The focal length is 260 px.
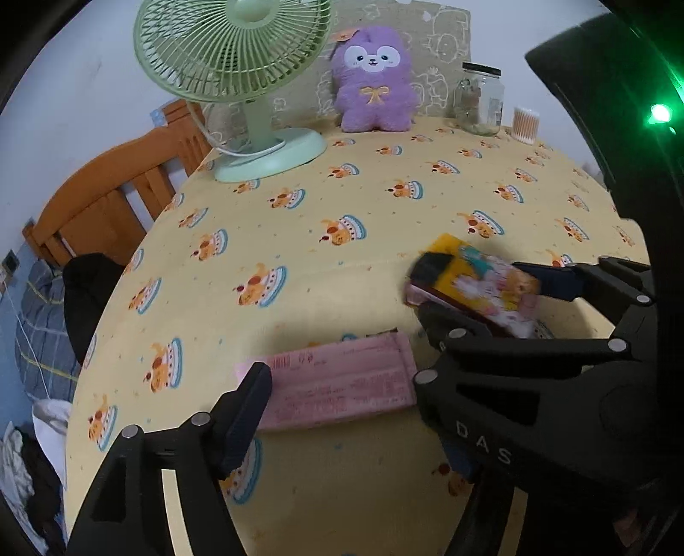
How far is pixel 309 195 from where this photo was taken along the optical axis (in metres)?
0.243

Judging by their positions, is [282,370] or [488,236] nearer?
[282,370]

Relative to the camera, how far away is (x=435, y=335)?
109mm

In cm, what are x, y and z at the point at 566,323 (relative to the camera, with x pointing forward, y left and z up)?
(12.7, -14.6, -1.7)

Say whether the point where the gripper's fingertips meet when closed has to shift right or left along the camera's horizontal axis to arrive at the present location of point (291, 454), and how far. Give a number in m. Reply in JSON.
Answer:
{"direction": "left", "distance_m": 0.024}

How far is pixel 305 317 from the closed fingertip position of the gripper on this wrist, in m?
0.039

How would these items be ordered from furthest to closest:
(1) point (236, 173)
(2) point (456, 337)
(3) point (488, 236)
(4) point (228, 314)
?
1. (1) point (236, 173)
2. (3) point (488, 236)
3. (4) point (228, 314)
4. (2) point (456, 337)

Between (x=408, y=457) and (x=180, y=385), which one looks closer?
(x=408, y=457)

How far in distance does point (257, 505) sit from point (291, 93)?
0.576 metres

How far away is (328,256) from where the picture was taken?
0.183 metres

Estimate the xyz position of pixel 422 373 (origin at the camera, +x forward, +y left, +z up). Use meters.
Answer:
(0.081, -0.025, -0.024)

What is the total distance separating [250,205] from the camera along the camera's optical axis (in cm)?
24.4

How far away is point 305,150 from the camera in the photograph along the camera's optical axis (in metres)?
0.306

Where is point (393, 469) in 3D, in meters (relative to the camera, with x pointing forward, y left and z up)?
(0.097, -0.021, -0.075)

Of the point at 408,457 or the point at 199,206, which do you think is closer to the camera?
the point at 408,457

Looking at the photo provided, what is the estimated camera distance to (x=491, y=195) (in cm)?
22.2

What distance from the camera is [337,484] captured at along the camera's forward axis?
9.5 centimetres

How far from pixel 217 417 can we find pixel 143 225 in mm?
743

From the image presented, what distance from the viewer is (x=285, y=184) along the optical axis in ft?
0.873

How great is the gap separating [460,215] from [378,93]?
0.276m

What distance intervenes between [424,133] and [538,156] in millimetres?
208

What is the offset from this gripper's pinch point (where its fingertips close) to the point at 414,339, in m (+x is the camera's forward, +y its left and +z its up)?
(0.006, -0.037, 0.013)

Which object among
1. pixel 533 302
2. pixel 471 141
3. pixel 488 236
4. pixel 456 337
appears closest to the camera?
pixel 456 337

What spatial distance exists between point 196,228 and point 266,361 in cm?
18.3

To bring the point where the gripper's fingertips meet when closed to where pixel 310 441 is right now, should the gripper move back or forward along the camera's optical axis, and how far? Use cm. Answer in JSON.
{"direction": "back", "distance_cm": 2.2}

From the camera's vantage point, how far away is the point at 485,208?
20.8 cm
